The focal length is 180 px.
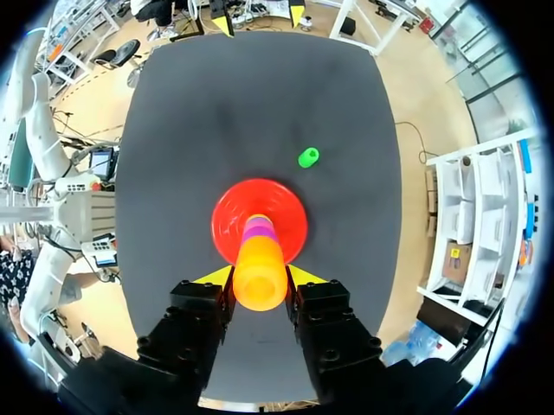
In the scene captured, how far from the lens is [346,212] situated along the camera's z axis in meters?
0.33

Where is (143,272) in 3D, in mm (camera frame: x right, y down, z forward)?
(-287, 165, 333)

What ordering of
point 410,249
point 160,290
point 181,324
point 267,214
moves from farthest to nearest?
point 410,249
point 160,290
point 267,214
point 181,324

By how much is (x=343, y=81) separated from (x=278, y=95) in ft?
0.55

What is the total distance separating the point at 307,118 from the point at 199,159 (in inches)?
9.09

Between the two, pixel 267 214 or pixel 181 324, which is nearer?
pixel 181 324

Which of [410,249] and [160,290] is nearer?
[160,290]

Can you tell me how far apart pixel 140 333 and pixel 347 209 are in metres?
0.64

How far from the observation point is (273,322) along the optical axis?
0.33 meters

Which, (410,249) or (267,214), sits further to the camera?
(410,249)

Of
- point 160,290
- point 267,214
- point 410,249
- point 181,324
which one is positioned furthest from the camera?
point 410,249

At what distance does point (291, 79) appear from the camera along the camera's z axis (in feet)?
1.11

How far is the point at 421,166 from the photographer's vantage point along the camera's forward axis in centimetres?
105.2

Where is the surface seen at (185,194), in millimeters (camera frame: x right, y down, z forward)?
(-159, -16, 336)

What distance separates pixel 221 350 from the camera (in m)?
0.33

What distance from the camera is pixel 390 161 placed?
33.4 centimetres

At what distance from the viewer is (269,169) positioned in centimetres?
33.6

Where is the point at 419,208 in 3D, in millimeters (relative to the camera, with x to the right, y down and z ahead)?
(1187, 52, 1057)

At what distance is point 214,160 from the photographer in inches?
13.25

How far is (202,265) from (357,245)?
31.2 cm

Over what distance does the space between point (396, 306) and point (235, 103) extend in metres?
1.74

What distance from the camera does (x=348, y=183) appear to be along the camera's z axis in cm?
33.5

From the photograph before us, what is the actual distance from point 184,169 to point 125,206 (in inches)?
7.10
